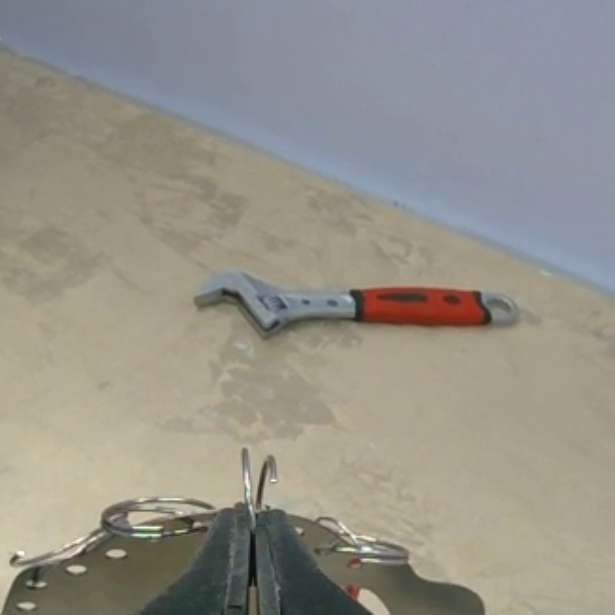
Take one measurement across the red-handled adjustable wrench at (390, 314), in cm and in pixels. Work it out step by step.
True size ≈ 25.0 cm
Opposite edges: (194, 299), (507, 324)
Apparent size = sqrt((507 - 194)^2 + (324 - 299)^2) = 314 px
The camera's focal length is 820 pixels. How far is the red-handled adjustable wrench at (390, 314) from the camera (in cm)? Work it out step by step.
Depth = focal length * true size / apparent size = 820 * 25.0 / 314 = 65.3 cm
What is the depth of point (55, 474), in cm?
50.2
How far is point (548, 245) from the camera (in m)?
0.730
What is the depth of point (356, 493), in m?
0.518
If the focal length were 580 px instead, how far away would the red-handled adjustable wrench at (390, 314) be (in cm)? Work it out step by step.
Depth = focal length * true size / apparent size = 580 * 25.0 / 314 = 46.2 cm
